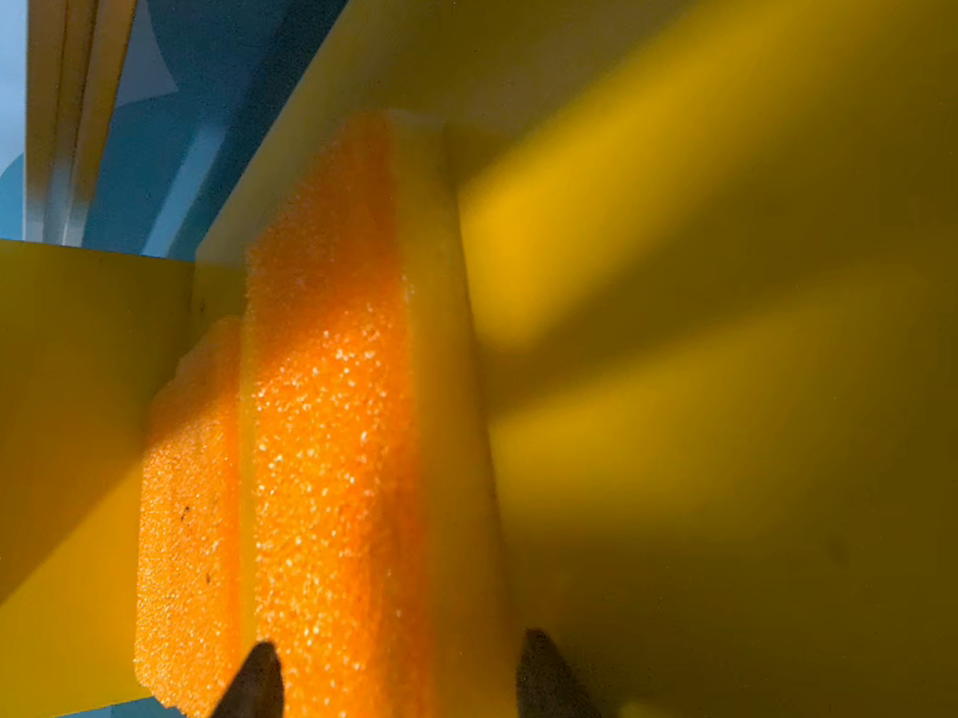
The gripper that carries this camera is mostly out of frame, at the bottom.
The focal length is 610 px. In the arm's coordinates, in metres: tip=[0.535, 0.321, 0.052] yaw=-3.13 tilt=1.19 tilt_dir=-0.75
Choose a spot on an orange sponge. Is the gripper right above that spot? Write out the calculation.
Orange sponge: at (193, 611)
Going straight down, the gripper lands at: (402, 668)
Gap right in the image ≈ -0.128 m
Gap up in the image ≈ -0.013 m (as if seen from straight overhead; perspective puts the point's pixel above the landing spot)
Image right, in the arm's axes = (cos(yaw), sin(yaw)) = (cos(-3.13), sin(-3.13)) = (-1.000, -0.012)
Image up, in the arm's axes = (-sin(yaw), cos(yaw)) = (0.012, -1.000)
Move = gap right * image right + gap up * image up = -0.128 * (-1.000, -0.012) + (-0.013) * (0.012, -1.000) = (0.128, 0.015) m
New position = tip + move = (0.535, 0.321) + (0.128, 0.015) = (0.663, 0.336) m
Length of the move = sqrt(0.128^2 + 0.015^2) = 0.129 m
Lined up (within 0.02 m)? 0.129 >= 0.02, so no
